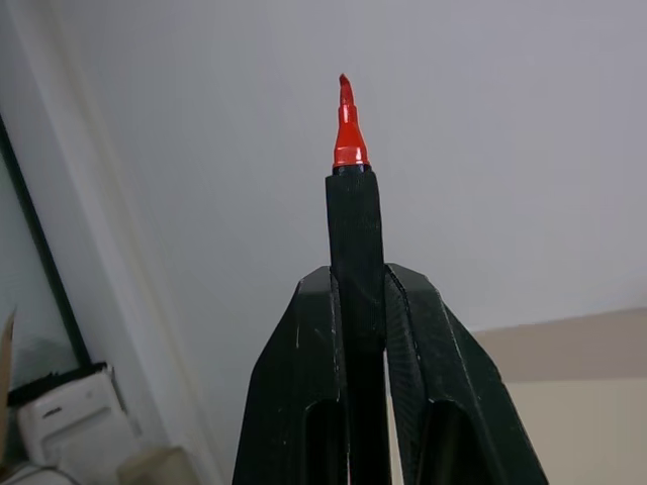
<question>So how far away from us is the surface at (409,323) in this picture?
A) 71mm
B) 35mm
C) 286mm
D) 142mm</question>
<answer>A</answer>
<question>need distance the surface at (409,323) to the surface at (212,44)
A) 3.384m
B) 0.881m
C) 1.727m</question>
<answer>B</answer>
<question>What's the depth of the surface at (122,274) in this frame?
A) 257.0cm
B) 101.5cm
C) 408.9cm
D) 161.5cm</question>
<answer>B</answer>
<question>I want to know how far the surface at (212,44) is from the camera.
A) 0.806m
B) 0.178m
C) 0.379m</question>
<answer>A</answer>
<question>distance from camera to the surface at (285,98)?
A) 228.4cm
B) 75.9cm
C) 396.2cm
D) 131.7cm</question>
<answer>B</answer>
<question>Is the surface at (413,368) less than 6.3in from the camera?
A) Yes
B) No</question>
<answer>A</answer>
